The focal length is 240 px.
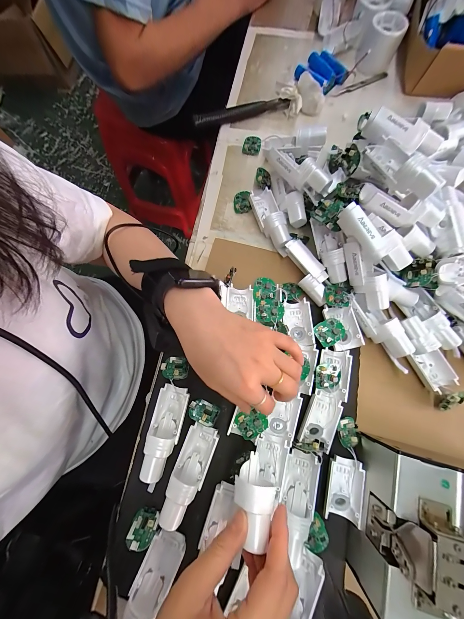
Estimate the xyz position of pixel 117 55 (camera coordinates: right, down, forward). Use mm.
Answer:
(-215, -477, 448)

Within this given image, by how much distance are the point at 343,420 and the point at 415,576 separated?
0.388ft

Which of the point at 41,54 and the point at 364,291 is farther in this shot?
the point at 41,54

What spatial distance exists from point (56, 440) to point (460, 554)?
1.176 feet

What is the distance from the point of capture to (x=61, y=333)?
0.236 m

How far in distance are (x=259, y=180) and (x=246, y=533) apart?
0.413m

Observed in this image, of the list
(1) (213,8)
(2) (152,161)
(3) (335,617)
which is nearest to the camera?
(3) (335,617)

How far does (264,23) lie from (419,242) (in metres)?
0.582

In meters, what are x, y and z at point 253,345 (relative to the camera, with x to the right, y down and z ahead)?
(0.019, 0.032, 0.211)

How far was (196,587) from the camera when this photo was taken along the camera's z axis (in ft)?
0.520

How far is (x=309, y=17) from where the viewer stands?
47.2cm

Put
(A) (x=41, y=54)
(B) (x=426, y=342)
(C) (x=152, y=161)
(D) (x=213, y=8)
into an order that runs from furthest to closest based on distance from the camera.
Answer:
(A) (x=41, y=54) > (C) (x=152, y=161) > (D) (x=213, y=8) > (B) (x=426, y=342)

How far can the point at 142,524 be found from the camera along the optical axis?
0.248 metres

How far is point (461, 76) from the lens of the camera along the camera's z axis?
381 mm

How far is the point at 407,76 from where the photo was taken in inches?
15.78

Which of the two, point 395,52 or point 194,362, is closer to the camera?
point 194,362

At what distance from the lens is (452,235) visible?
0.921 feet

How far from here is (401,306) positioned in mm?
306

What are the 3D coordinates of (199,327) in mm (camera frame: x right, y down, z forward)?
(-28, 16, 208)

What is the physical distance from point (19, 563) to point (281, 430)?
0.563m

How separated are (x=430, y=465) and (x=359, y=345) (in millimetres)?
127

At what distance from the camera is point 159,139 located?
73.9 centimetres

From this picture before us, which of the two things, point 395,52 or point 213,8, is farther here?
point 213,8
